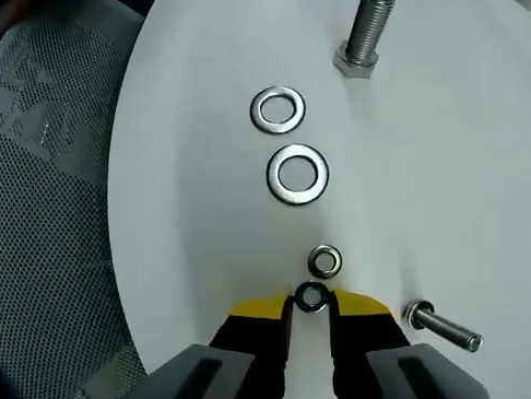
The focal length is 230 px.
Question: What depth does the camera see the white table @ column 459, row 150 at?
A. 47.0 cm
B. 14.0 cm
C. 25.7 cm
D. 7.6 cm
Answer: B. 14.0 cm

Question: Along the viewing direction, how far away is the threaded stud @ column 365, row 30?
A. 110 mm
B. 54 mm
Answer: A. 110 mm

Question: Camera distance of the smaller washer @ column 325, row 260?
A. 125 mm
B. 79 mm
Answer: A. 125 mm

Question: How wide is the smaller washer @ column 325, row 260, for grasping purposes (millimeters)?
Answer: 20 mm

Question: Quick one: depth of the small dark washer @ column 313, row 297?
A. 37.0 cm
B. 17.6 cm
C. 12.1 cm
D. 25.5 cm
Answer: C. 12.1 cm

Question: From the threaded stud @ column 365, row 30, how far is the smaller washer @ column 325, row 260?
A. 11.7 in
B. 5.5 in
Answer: B. 5.5 in

